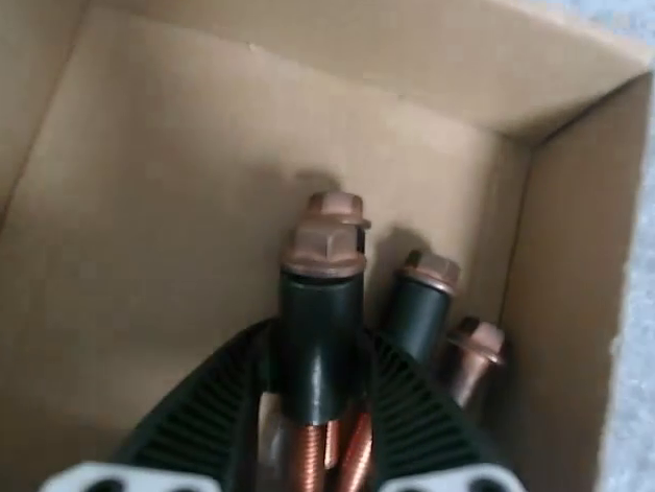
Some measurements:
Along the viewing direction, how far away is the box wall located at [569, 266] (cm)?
It's about 12.0 cm away.
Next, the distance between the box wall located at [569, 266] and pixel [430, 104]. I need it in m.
0.065 m or so.
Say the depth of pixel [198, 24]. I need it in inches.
Maybe 5.6 in.
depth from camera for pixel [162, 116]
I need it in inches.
About 5.5 in.
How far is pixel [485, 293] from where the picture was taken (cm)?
Somewhere near 14.5 cm.
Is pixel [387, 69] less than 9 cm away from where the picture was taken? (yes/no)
No.
